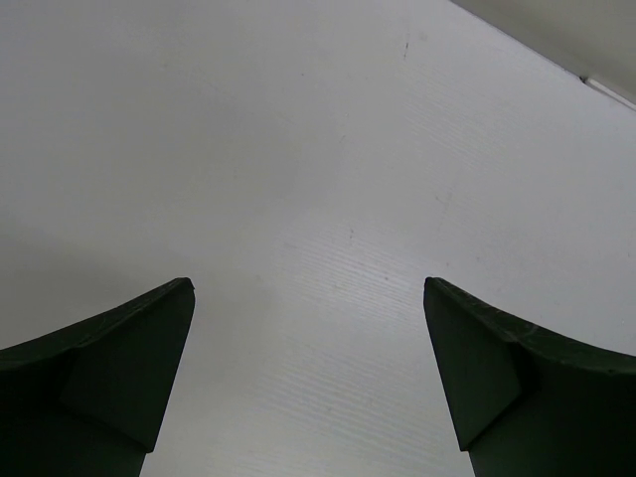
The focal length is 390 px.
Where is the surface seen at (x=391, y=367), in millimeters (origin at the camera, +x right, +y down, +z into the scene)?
(56, 99, 311)

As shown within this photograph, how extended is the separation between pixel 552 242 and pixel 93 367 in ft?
1.253

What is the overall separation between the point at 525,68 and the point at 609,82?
111mm

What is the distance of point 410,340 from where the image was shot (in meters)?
0.317

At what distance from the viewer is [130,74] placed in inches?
11.02

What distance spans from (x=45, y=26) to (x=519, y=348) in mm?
347

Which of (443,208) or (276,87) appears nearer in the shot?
(276,87)

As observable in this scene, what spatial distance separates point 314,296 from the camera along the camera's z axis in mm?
301

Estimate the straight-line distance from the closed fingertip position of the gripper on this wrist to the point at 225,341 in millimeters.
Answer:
157

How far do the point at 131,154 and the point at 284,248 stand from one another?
12.9 centimetres

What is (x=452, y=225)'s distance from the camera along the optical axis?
335 mm

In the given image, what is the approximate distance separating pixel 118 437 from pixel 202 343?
0.185 m

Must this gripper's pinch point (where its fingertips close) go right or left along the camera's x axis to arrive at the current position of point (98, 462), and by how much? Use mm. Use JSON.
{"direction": "left", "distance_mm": 46}

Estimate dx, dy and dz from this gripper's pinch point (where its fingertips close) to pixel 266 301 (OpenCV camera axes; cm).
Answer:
(-3.5, 2.7, 14.2)

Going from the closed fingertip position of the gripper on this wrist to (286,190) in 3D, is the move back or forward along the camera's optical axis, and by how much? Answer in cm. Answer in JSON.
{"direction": "forward", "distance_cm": 15.2}

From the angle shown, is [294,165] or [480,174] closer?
[294,165]

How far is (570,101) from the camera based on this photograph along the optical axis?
377 mm

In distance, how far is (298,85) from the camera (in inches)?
12.22

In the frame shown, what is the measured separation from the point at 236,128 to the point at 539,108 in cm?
28.5

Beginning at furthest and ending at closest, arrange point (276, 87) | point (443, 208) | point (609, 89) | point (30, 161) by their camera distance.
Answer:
point (609, 89) → point (443, 208) → point (276, 87) → point (30, 161)

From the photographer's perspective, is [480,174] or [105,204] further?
[480,174]

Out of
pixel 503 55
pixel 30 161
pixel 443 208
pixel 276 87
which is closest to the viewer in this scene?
pixel 30 161

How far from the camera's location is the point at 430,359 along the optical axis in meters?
0.321

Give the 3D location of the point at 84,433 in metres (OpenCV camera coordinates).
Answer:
(-0.051, 0.041, 0.084)

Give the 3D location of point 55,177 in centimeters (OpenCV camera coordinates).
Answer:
(-18.2, -4.6, 26.3)

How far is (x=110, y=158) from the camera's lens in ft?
0.894

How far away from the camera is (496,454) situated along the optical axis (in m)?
0.090
